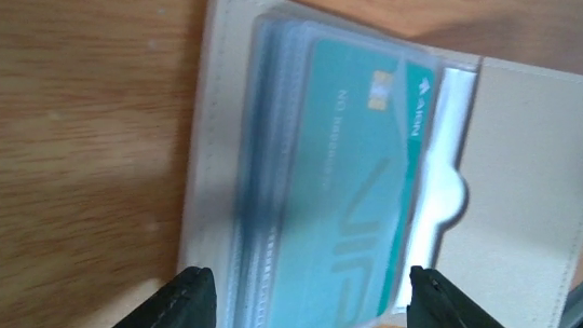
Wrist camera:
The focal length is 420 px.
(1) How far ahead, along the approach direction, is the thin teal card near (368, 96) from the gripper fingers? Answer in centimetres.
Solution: 3.9
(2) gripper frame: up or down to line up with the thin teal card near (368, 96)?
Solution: up
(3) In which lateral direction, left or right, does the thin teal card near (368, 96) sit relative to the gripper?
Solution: right
